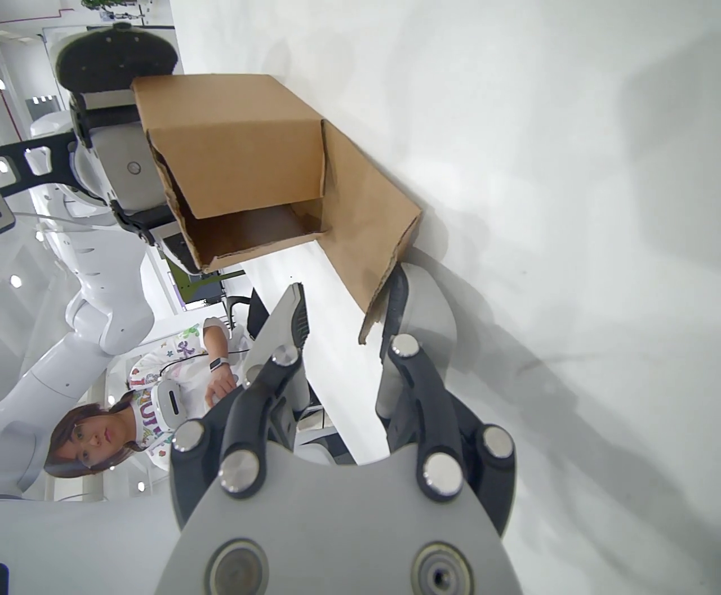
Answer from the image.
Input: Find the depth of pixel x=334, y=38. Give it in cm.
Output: 10.9
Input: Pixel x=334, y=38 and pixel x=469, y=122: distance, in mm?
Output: 80
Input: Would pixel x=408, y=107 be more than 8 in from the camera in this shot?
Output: No
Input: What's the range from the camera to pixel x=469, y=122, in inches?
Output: 2.9
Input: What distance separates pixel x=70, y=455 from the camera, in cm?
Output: 64.3
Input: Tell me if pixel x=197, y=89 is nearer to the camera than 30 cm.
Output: Yes
